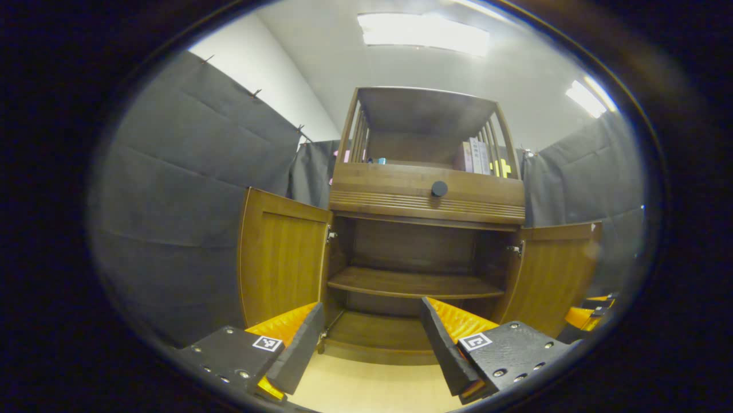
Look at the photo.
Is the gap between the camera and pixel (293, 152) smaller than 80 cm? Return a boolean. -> False
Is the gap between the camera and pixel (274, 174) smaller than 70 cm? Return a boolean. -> False
